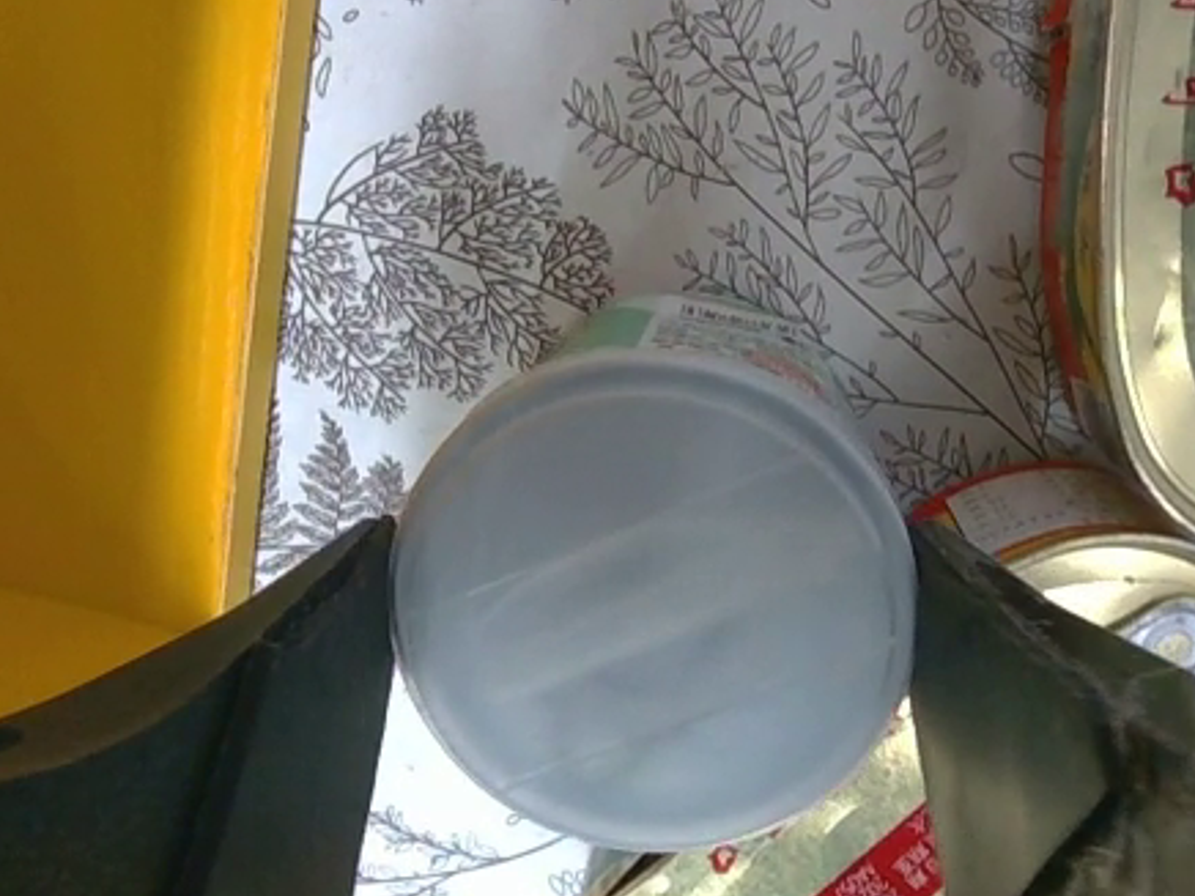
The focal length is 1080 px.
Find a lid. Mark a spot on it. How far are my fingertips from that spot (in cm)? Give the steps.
Where the fingertips would meet: at (654, 541), depth ≈ 14.9 cm
Lid: at (659, 585), depth ≈ 12.3 cm
Ahead = object depth − fingertip depth = 12.3 − 14.9 = -2.6 cm
Right of the fingertips ≈ 0.1 cm
Down from the fingertips ≈ 0.2 cm
Total distance = √(ahead² + right² + down²) = √((-2.6)² + 0.1² + 0.2²) = 2.6 cm
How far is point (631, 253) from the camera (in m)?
0.20
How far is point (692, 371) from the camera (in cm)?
11.9
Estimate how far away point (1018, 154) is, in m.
0.19
